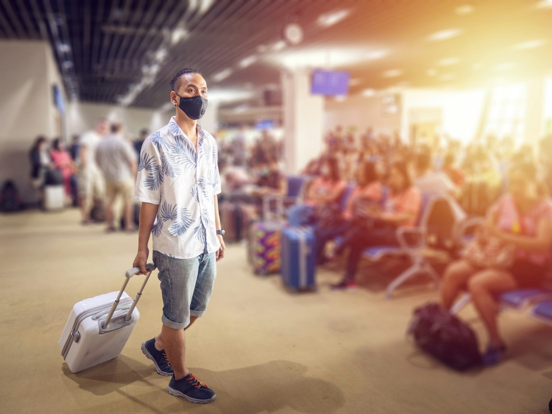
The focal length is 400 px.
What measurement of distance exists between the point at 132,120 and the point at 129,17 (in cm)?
1973

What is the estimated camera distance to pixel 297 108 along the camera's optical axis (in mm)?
11177

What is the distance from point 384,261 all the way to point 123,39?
915 cm

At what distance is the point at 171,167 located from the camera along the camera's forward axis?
150 centimetres

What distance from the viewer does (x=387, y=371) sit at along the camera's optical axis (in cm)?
238

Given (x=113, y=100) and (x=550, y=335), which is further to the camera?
(x=113, y=100)

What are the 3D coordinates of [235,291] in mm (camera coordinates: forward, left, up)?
(3938, 400, -840)

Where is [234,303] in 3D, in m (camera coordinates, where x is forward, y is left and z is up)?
(2.37, 0.24, -0.57)

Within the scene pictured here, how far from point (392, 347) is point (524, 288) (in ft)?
3.43

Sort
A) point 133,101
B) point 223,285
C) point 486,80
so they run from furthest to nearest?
point 133,101, point 486,80, point 223,285

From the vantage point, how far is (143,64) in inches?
538

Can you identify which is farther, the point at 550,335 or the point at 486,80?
the point at 486,80

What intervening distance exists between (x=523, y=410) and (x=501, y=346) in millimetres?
889

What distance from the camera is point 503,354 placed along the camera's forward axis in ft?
9.43

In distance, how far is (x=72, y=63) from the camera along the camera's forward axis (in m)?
13.9

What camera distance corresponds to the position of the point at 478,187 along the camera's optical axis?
539cm

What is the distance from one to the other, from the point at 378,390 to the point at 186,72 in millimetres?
1792

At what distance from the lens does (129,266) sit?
1992 millimetres

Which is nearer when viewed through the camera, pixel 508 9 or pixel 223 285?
pixel 223 285

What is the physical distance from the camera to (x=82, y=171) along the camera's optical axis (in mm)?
7496

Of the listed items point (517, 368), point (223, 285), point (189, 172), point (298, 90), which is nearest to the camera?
point (189, 172)

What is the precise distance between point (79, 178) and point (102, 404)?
646 cm

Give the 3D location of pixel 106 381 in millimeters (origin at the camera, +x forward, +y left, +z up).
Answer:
(1846, 791, -813)
